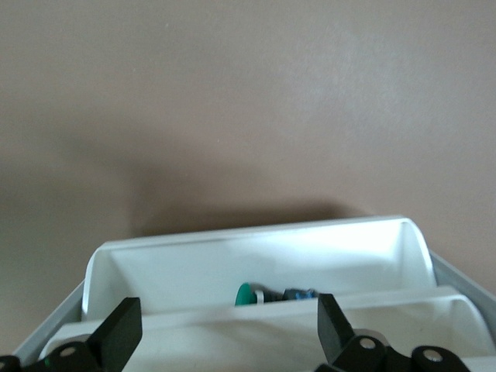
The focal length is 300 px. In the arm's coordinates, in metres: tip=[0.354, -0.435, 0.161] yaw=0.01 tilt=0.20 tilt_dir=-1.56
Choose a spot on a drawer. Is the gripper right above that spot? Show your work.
Drawer: at (256, 267)
Where the gripper would land: (237, 241)
Offset right in the image: about 0.015 m
Offset up in the image: about -0.024 m
Image right, in the arm's axes = (cos(yaw), sin(yaw)) = (cos(0.01), sin(0.01)) = (1.000, 0.010)
Image up, in the arm's axes = (-sin(yaw), cos(yaw)) = (-0.010, 1.000)
Move = offset right * image right + offset up * image up = 0.015 * (1.000, 0.010) + (-0.024) * (-0.010, 1.000) = (0.015, -0.024) m
Goal = tip + move = (0.354, -0.435) + (0.015, -0.024) = (0.369, -0.459) m
Distance to move = sqrt(0.015^2 + (-0.024)^2) = 0.028 m
Lined up (within 0.02 m)? 0.028 >= 0.02, so no
